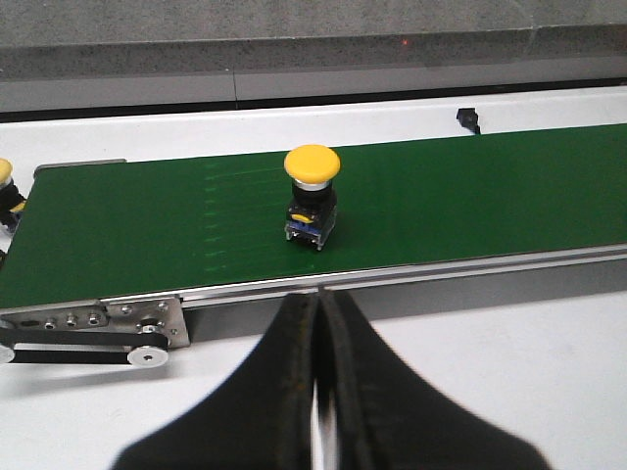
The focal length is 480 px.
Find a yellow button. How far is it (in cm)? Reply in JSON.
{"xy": [312, 164], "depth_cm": 32.5}
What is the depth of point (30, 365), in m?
0.372
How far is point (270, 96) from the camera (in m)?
0.621
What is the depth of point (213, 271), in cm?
35.3
